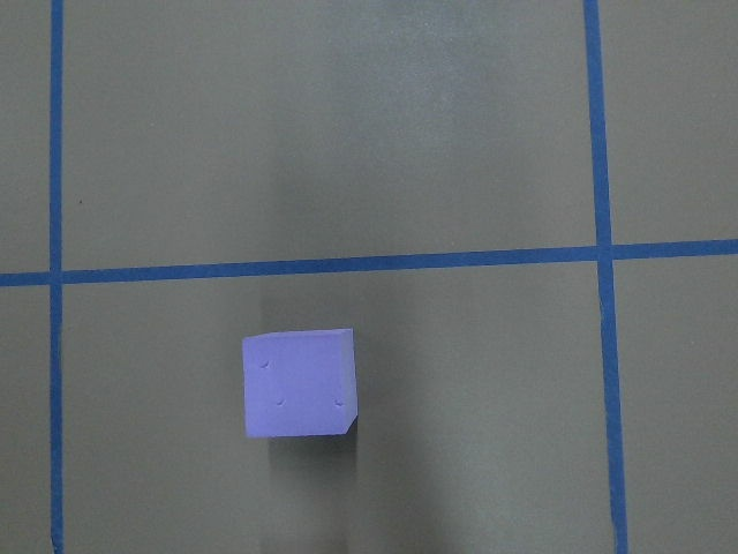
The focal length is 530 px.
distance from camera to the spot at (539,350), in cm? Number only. 36.7
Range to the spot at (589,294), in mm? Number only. 365
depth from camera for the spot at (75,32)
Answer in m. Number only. 0.413
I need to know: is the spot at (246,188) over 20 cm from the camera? Yes
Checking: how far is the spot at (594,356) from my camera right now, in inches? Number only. 14.3
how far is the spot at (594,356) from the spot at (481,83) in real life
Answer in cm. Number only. 20.6
